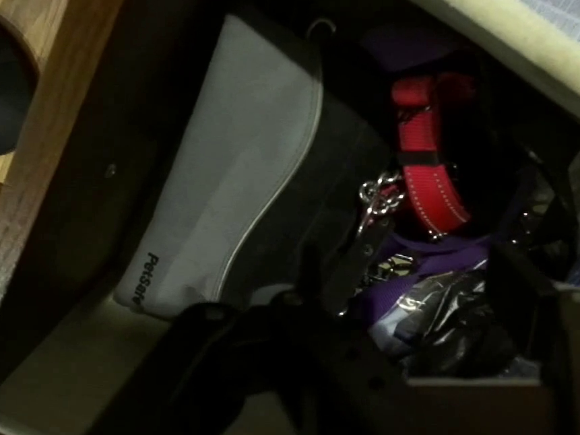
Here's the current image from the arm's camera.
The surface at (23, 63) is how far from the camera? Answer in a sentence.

From where the picture was taken, the surface at (23, 63) is about 115.1 centimeters away.

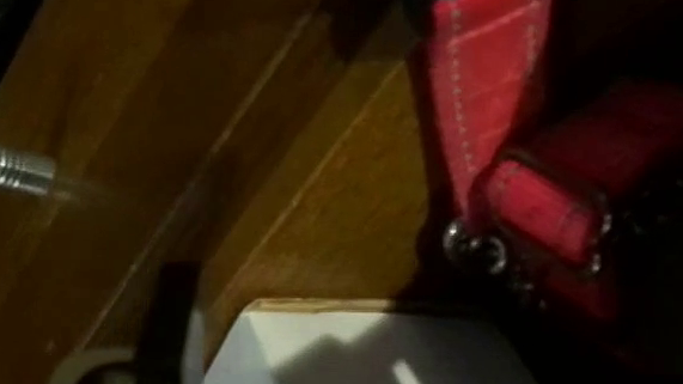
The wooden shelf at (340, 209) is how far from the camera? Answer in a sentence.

From where the picture was taken, the wooden shelf at (340, 209) is about 19.7 centimeters away.

